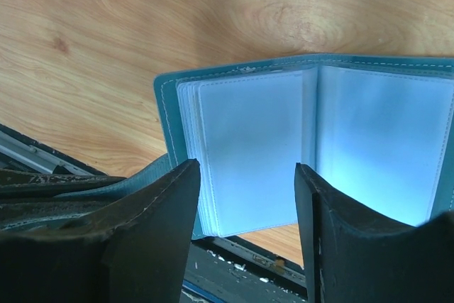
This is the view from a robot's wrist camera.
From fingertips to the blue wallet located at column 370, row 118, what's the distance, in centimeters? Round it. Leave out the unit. 7
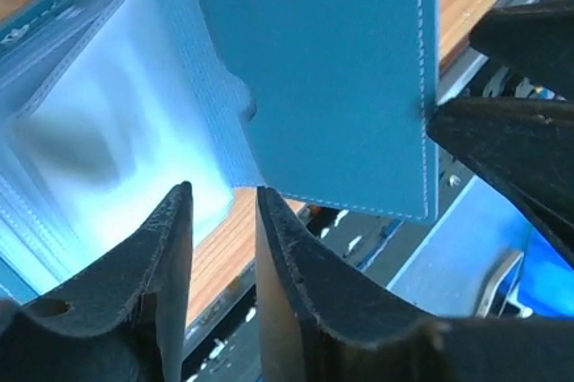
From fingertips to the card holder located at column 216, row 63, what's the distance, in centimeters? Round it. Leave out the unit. 4
